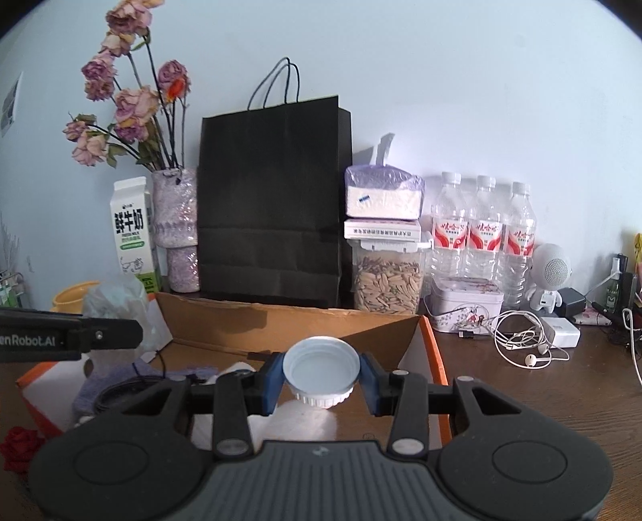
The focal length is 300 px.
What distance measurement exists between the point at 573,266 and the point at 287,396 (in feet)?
1.84

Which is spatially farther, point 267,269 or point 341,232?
point 267,269

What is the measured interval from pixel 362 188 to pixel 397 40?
322mm

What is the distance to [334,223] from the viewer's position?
1.353 ft

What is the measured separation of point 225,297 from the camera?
50.8 cm

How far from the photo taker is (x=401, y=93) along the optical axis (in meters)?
0.42

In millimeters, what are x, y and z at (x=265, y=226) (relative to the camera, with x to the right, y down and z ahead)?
(-87, -98, 453)

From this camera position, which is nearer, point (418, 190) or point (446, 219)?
point (418, 190)

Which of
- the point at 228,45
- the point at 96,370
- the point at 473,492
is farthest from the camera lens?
the point at 228,45

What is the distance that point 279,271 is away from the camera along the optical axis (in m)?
0.47

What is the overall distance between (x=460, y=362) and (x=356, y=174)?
269mm

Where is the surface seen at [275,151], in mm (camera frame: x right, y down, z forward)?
(-71, -207, 414)

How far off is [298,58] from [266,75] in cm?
6.9

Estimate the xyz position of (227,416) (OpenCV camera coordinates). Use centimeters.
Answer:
(-2.4, 3.2, 6.8)

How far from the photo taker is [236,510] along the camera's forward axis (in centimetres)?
3.8

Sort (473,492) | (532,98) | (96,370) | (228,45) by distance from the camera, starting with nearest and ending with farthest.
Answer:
(473,492), (96,370), (532,98), (228,45)

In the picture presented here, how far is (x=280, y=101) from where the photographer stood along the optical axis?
18.40 inches

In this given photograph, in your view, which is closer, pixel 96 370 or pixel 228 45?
pixel 96 370

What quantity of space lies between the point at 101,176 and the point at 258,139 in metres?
0.60

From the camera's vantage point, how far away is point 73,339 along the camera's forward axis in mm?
96

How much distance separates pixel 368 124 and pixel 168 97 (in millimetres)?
323

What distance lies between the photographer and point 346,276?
46.6 centimetres

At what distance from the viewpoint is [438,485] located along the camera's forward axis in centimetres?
4.3
